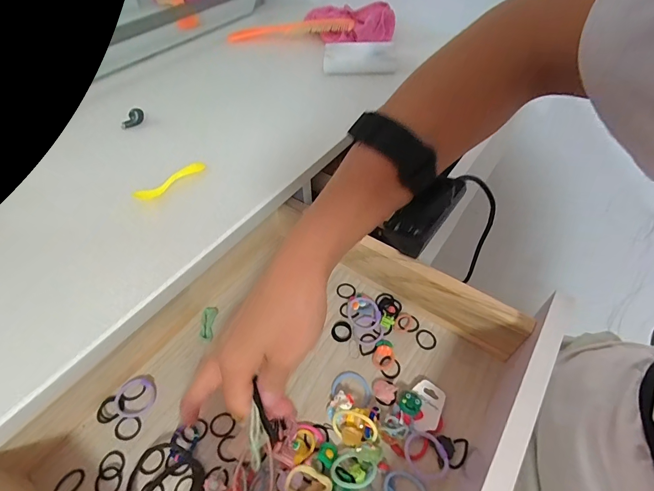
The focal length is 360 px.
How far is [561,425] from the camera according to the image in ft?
1.16

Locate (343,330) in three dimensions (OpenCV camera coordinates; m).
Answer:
(0.017, 0.088, 0.373)

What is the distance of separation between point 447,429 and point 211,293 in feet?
0.89

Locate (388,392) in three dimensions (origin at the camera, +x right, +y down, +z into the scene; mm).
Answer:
(56, 134, 327)

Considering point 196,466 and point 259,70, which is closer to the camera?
point 196,466

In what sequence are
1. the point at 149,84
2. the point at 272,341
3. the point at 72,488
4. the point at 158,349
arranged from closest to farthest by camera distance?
the point at 272,341 < the point at 72,488 < the point at 158,349 < the point at 149,84

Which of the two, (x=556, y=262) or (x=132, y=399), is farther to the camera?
(x=556, y=262)

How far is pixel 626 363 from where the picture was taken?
360 mm

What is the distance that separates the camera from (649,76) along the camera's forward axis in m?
0.18

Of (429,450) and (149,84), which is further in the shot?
(149,84)

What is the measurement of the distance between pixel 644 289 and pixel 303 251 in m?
0.82

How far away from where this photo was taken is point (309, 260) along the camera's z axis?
0.736 ft

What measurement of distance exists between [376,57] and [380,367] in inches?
16.08

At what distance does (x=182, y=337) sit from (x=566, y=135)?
0.56 metres

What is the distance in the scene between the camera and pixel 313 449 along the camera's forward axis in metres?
0.30

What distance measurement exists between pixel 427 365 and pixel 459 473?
89 millimetres

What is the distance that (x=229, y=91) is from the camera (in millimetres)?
648

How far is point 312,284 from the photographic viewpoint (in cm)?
22.7

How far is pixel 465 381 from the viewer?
1.084ft

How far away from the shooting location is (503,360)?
344mm

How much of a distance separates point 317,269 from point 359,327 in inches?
6.47

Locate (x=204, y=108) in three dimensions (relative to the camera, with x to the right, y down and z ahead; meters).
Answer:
(-0.219, -0.245, 0.645)

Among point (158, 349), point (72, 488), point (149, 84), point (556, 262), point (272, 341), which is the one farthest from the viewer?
point (556, 262)
